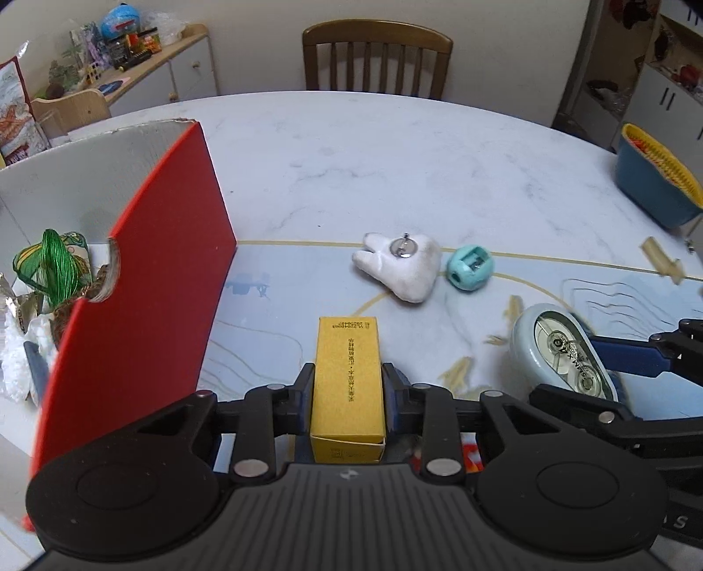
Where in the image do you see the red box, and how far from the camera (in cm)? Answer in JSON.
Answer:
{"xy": [145, 298], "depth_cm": 12.7}

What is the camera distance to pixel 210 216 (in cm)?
19.0

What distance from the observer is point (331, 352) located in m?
0.148

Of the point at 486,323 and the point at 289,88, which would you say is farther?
the point at 289,88

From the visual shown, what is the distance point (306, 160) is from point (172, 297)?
21.3cm

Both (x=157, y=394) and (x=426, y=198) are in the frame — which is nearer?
(x=157, y=394)

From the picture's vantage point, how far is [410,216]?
0.875ft

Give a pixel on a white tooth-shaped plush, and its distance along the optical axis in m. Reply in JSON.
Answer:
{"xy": [399, 268], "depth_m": 0.207}

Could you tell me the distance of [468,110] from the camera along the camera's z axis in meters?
0.403

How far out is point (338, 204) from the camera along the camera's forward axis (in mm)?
273

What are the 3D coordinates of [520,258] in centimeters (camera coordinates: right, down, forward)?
(14.4, -2.9, 24.7)

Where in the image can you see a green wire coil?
[54, 264]

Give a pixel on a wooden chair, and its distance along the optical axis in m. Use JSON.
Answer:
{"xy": [377, 32], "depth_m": 0.747}

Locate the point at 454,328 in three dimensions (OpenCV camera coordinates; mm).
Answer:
(70, 24, 209)

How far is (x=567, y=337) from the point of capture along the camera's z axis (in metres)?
0.149

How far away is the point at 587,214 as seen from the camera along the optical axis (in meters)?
0.290

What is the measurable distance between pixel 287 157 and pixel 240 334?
19.8cm

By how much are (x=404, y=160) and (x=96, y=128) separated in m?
0.537

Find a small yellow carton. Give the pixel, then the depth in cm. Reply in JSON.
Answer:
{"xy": [347, 377], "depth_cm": 13.8}

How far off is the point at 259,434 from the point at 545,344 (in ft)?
0.472

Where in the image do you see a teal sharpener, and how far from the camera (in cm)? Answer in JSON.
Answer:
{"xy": [469, 268], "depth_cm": 21.2}

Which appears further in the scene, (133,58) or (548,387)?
(133,58)

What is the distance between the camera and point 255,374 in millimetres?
188
